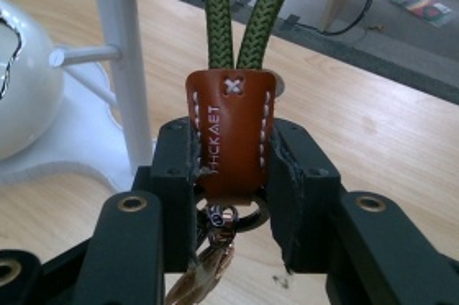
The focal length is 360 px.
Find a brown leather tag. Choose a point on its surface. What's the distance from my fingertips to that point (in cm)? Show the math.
Where the fingertips would meet: pixel (229, 150), depth ≈ 11.2 cm
Brown leather tag: pixel (228, 92), depth ≈ 8.6 cm
Forward = object depth − fingertip depth = 8.6 − 11.2 = -2.6 cm
Right of the fingertips ≈ -0.2 cm
Down from the fingertips ≈ -1.5 cm
Distance = √(forward² + right² + down²) = √((-2.6)² + (-0.2)² + (-1.5)²) = 3.0 cm
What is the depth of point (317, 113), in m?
0.352
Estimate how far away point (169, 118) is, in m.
0.343
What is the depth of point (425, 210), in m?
0.287
